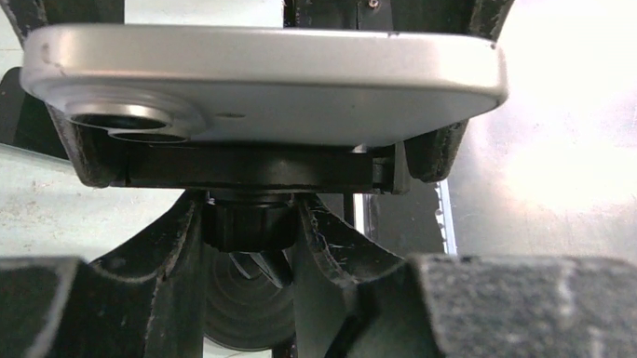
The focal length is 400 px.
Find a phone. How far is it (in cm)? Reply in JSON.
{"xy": [166, 84], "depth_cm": 5.1}
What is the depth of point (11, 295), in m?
0.032
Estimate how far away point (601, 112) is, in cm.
36.1
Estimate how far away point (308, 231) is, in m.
0.093
